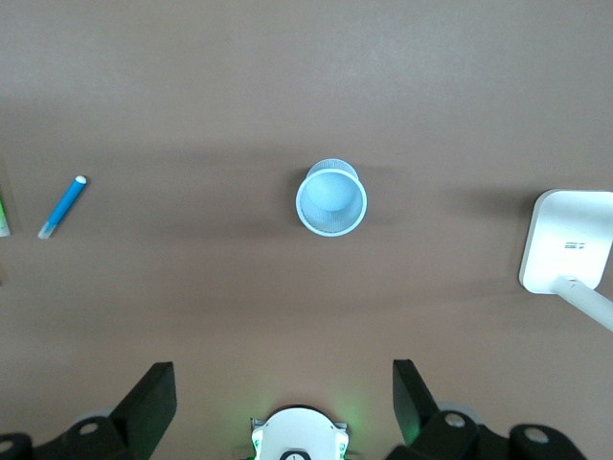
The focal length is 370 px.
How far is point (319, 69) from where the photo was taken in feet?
1.671

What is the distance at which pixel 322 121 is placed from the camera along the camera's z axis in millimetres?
532

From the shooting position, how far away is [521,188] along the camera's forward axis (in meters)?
0.552

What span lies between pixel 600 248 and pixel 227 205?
0.575 m

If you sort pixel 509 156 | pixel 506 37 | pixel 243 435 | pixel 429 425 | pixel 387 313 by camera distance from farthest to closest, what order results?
pixel 243 435, pixel 387 313, pixel 509 156, pixel 506 37, pixel 429 425

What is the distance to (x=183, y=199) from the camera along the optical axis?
581 millimetres

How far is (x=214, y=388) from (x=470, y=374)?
479 millimetres

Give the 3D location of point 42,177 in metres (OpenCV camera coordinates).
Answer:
(-0.419, -0.085, 0.578)

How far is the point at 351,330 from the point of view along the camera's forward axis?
2.127 ft

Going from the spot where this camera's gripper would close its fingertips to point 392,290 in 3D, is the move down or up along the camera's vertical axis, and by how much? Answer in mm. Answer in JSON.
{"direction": "down", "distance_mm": 39}

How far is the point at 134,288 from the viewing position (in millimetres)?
638

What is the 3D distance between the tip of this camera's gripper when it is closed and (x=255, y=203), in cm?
43.3

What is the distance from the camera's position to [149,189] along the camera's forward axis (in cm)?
57.7

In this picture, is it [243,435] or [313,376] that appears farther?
[243,435]

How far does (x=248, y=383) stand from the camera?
0.698 m

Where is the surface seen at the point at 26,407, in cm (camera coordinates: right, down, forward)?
(-56.9, 35.5, 74.1)

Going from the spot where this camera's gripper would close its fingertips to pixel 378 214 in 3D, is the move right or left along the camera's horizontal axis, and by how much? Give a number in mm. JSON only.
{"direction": "right", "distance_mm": 119}

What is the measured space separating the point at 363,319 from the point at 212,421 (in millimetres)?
376

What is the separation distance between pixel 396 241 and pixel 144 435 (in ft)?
1.673

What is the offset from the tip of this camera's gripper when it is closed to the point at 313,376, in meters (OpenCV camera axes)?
(0.020, 0.208, 0.522)

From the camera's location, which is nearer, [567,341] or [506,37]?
[506,37]

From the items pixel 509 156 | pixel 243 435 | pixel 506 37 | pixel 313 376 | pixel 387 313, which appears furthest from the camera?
pixel 243 435

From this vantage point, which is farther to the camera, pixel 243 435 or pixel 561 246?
pixel 243 435

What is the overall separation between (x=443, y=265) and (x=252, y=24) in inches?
18.02

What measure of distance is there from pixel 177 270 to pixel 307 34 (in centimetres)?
41.7

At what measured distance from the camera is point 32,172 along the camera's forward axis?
576 mm

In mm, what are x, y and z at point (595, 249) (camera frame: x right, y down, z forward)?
(436, 28, 559)
